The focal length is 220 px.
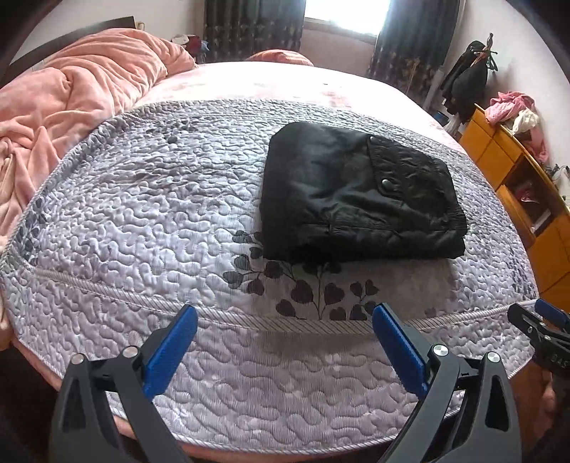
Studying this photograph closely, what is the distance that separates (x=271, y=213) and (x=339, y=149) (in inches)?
5.55

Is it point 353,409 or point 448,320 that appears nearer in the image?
point 353,409

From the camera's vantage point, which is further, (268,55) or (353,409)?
(268,55)

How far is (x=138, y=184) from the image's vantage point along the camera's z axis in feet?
1.05

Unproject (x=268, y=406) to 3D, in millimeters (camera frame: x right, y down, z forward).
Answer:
(-17, 176, 186)

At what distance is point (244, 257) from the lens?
272 mm

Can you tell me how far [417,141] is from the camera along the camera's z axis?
0.55 metres

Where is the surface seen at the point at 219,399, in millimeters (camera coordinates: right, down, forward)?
(-70, 169, 185)

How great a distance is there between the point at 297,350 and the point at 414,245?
0.607 feet

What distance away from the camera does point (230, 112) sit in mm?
493

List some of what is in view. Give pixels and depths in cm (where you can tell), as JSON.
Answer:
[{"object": "orange wooden cabinet", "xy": [527, 185]}, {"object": "black pants", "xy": [360, 194], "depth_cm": 25.0}, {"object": "grey quilted bedspread", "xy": [143, 214], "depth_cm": 29.2}, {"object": "crumpled pink blanket", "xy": [71, 100]}]

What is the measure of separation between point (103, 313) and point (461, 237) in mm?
532

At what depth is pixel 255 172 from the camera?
0.36m

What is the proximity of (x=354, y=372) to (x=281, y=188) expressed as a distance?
231 mm

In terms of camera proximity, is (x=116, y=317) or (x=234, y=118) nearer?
(x=116, y=317)

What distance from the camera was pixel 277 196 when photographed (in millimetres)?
241

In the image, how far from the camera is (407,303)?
26.0 cm

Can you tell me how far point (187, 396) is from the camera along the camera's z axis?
0.589 ft
